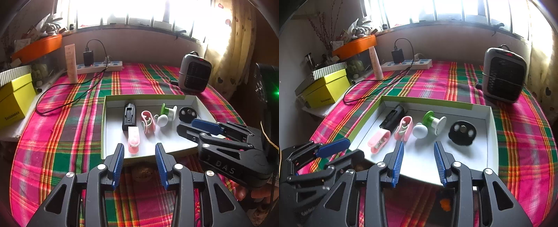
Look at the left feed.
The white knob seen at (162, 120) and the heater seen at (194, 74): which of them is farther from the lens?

heater

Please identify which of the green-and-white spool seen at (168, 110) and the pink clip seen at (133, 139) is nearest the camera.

pink clip

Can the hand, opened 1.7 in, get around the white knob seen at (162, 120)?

yes

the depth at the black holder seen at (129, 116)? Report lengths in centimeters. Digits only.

20.5

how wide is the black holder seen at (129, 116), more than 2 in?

no

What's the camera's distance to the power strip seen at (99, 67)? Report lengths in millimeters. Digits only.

388

